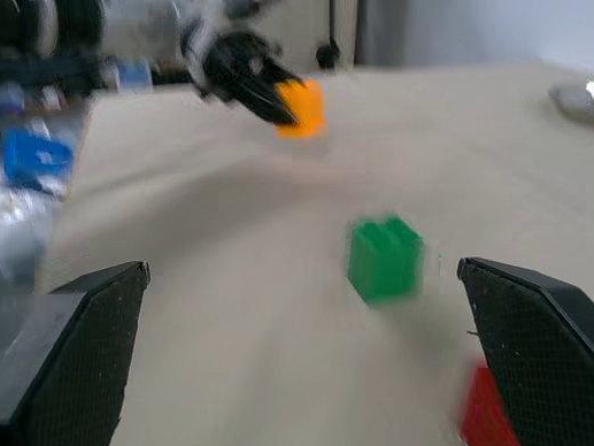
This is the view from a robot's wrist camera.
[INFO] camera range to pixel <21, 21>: 12.0 inches
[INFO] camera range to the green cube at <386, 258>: 9.8 inches
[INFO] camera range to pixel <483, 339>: 3.7 inches
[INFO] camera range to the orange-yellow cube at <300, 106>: 15.9 inches
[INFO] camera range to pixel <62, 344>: 2.4 inches
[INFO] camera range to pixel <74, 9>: 13.4 inches
